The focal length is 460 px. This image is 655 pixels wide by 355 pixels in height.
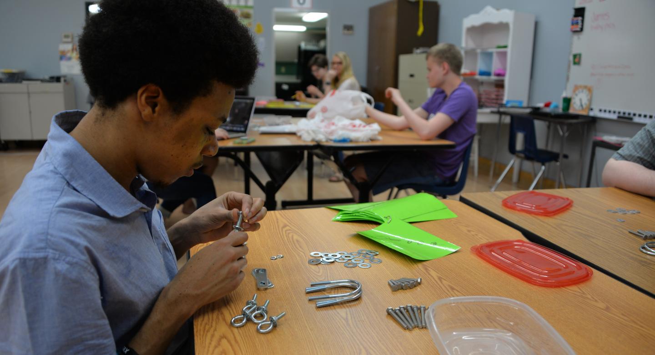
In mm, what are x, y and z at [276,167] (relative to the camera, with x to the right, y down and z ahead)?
(-378, -72, 3400)

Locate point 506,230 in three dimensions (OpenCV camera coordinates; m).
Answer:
(0.50, 0.15, 1.28)

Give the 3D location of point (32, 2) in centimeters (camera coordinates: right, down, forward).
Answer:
(-445, -263, 694)

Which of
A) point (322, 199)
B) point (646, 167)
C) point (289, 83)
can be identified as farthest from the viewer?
point (289, 83)

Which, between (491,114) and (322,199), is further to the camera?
(491,114)

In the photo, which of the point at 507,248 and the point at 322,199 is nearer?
the point at 507,248

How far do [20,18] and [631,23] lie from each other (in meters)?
7.85

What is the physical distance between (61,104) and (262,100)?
338cm

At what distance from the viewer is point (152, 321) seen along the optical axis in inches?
30.1

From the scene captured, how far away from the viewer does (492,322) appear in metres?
0.83

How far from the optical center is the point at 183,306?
0.79 m

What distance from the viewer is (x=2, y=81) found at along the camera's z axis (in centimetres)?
650

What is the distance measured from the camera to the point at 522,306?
32.3 inches

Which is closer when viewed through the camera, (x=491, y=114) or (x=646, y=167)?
(x=646, y=167)

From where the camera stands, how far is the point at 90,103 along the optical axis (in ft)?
20.6

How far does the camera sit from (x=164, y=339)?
77 centimetres

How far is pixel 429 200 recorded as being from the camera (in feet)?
4.96

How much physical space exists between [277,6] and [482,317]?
24.6 ft

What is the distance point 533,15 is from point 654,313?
4762 mm

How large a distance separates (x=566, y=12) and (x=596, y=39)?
52cm

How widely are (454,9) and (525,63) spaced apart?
6.35ft

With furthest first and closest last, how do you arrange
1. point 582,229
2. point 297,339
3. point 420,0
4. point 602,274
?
1. point 420,0
2. point 582,229
3. point 602,274
4. point 297,339

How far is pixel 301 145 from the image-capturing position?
8.86ft
